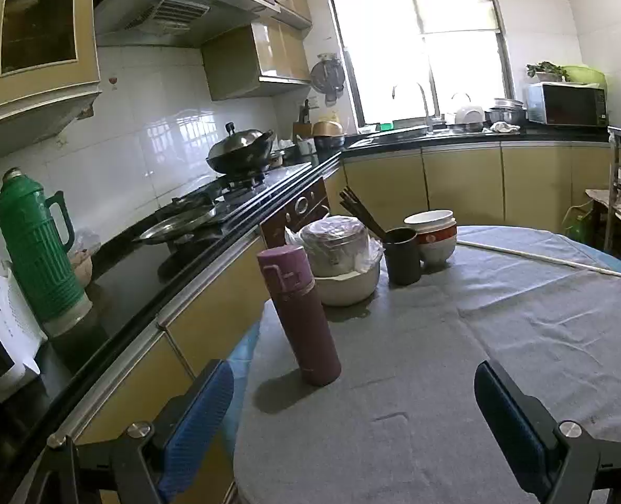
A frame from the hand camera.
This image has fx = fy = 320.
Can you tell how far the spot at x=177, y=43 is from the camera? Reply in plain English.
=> In this image, the depth of the spot at x=177, y=43 is roughly 124.8 centimeters.
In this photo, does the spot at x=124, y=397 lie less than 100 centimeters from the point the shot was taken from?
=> yep
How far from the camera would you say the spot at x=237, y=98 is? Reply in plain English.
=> The spot at x=237, y=98 appears at a camera distance of 179.8 centimeters.
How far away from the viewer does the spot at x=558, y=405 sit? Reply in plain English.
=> The spot at x=558, y=405 lies at roughly 28.8 centimeters from the camera.
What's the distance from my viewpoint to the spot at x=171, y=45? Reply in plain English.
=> The spot at x=171, y=45 lies at roughly 123.5 centimeters from the camera.
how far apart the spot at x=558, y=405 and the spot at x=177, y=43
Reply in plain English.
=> Straight-line distance, the spot at x=558, y=405 to the spot at x=177, y=43: 184.4 centimeters.
